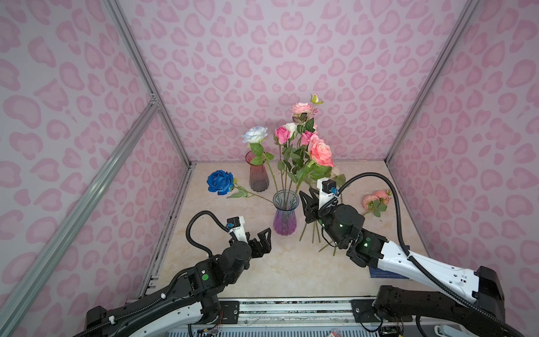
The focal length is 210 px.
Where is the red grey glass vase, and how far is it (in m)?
(259, 179), 1.033 m
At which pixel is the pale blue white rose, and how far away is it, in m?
(255, 135), 0.684 m
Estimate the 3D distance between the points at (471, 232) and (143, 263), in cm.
127.9
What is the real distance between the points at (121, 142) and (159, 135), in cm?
26.2
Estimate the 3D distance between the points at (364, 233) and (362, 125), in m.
0.712
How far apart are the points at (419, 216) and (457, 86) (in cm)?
57.5
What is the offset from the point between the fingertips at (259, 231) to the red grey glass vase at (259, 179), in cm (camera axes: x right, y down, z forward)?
-2.4, -18.3, 28.7
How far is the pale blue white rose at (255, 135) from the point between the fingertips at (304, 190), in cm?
24.3
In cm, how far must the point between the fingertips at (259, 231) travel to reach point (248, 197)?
14.9
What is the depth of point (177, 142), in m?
1.131
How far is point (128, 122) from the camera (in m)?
0.803
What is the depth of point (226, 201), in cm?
106.3
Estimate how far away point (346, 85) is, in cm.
93.6
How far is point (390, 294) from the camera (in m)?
0.648
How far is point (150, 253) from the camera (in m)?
0.932
